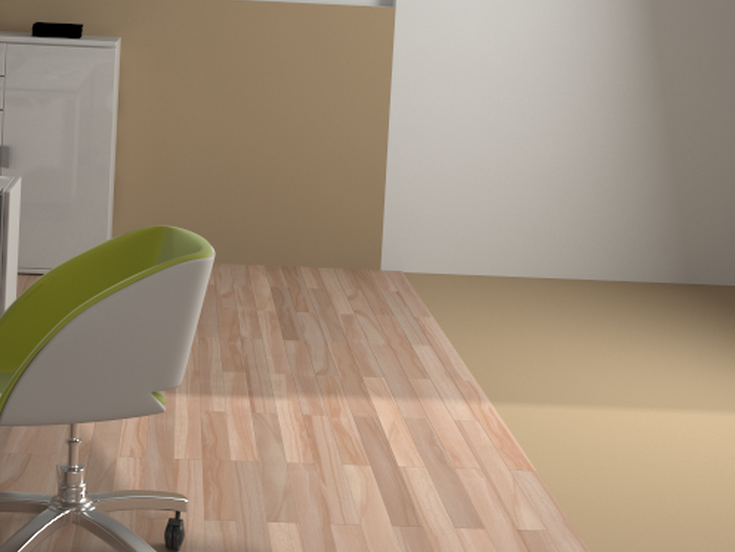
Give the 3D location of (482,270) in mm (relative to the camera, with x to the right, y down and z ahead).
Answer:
(568, -39, 6679)

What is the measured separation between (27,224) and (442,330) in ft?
6.35

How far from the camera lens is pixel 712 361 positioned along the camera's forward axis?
5.55 metres

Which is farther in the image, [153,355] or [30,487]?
[30,487]

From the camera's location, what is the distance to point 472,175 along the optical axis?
655 cm

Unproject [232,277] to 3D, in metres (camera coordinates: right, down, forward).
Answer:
(-0.64, 0.01, 6.24)

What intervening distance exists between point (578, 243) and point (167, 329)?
3.87 metres

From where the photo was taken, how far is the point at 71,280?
3366 mm

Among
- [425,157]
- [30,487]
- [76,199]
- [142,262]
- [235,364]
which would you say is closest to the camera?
[142,262]

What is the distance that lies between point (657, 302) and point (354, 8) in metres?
1.98

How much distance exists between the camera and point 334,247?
655cm

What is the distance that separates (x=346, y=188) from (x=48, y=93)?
1.56m

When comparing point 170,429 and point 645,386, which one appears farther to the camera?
point 645,386

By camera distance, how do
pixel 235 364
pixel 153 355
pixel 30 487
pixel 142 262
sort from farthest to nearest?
pixel 235 364 → pixel 30 487 → pixel 142 262 → pixel 153 355

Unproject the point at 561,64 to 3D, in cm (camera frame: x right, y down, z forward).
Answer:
(96, -104, 648)

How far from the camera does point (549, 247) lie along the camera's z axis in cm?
670

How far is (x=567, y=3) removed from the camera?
6.40 meters

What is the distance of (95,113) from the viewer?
5850 millimetres

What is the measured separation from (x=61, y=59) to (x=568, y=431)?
2764 millimetres

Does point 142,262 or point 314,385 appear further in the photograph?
point 314,385

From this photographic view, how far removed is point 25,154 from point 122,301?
2.98 m

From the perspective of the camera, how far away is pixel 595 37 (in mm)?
6463

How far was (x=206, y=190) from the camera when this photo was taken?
6388 millimetres
